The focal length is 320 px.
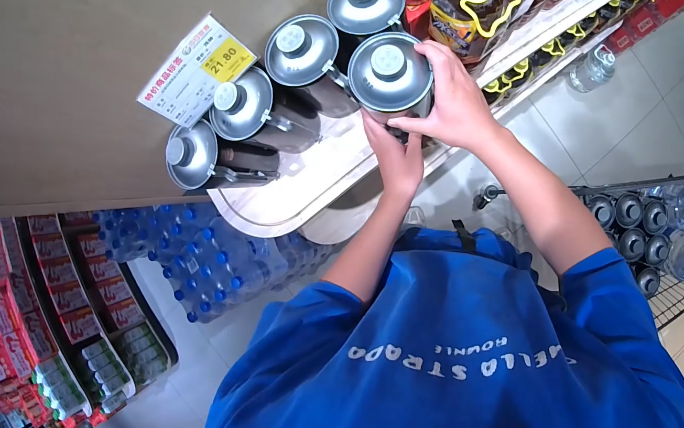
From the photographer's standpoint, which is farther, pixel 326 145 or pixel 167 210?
pixel 167 210

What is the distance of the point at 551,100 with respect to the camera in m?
1.250

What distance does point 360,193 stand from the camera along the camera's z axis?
0.998 metres

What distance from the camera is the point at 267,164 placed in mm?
641

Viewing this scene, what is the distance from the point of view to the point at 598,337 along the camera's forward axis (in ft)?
0.744

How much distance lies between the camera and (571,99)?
1.217m

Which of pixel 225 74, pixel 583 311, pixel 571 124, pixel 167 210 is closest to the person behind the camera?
pixel 583 311

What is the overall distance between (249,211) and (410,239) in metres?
0.341

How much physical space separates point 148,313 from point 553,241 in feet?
7.795

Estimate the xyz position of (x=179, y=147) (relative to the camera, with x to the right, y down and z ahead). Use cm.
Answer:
(-22.9, -8.6, 39.9)

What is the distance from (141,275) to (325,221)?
5.327ft

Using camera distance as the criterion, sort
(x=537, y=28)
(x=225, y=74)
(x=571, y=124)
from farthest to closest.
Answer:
1. (x=571, y=124)
2. (x=537, y=28)
3. (x=225, y=74)

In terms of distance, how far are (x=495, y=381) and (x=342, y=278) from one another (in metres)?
0.271

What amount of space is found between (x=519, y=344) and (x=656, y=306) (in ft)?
2.846

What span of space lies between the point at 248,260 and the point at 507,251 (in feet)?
2.017

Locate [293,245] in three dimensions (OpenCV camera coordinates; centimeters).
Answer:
(-15.8, 10.3, 103.4)

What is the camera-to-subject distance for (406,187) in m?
0.476

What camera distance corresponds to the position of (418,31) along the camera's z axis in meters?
0.477

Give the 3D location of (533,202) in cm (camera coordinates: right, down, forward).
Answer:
(22.4, -1.2, 33.4)

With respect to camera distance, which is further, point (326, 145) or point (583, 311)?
point (326, 145)

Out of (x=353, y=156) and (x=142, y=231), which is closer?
(x=353, y=156)

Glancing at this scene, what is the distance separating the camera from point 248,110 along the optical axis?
42.4 centimetres

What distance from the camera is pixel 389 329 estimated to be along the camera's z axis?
308 mm
